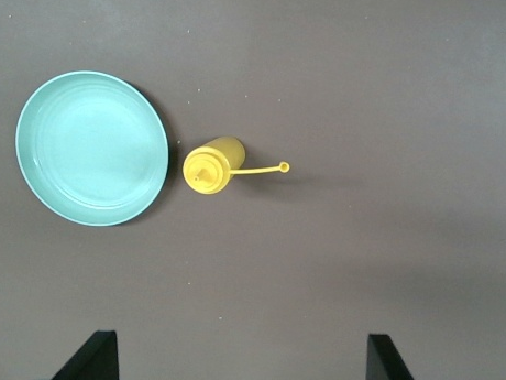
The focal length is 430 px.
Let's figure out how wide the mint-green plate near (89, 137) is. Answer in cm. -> 19.6
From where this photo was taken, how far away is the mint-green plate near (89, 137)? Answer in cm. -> 55.5
